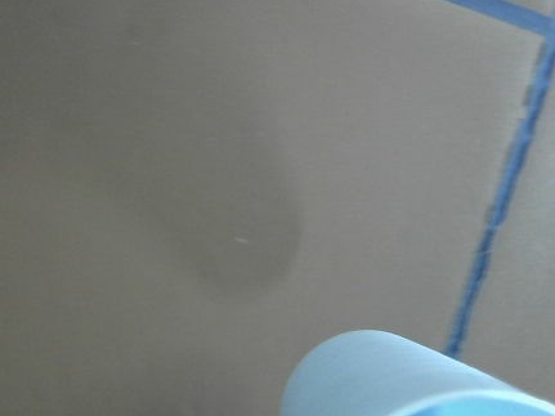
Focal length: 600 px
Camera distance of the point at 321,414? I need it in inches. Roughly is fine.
Approx. 7 inches.
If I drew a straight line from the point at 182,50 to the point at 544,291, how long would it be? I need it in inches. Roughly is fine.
Approx. 9 inches.
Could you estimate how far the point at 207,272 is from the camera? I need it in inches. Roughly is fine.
Approx. 11 inches.
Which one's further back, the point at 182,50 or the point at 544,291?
The point at 544,291.
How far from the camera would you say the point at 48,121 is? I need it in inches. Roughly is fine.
Approx. 10 inches.
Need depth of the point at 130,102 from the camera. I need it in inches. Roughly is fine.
Approx. 11 inches.
